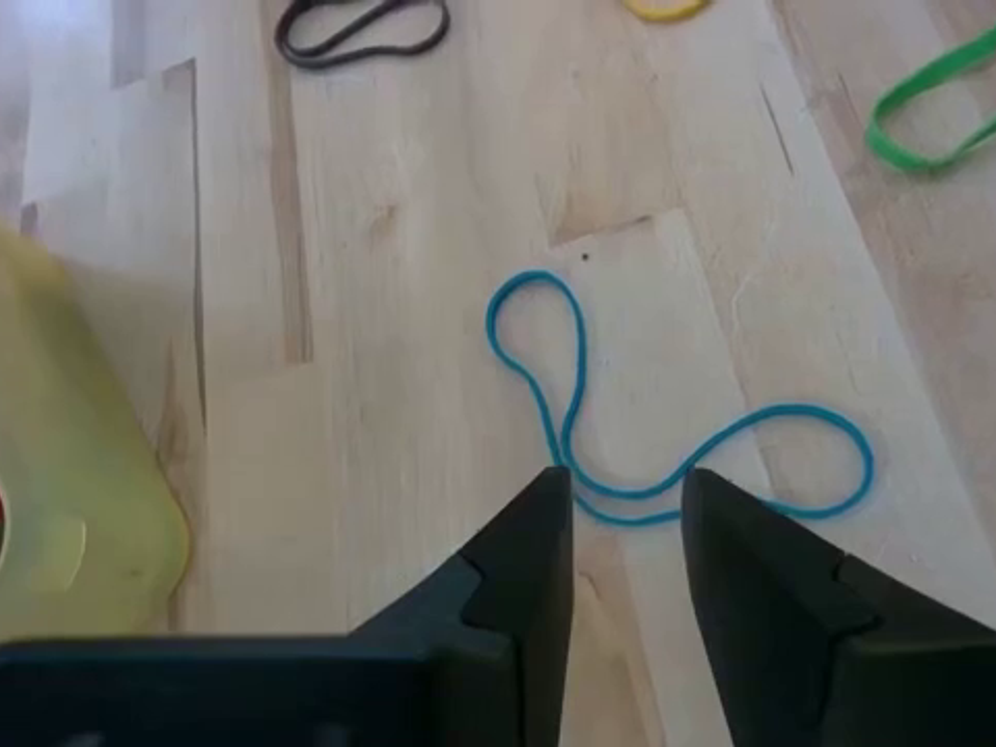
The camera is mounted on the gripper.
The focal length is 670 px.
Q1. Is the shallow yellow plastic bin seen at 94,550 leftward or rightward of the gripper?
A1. left

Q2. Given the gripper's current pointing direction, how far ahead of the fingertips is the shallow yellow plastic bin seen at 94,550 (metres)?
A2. 0.053 m

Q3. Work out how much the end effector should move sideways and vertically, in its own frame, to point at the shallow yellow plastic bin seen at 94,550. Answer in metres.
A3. left 0.136 m and down 0.047 m

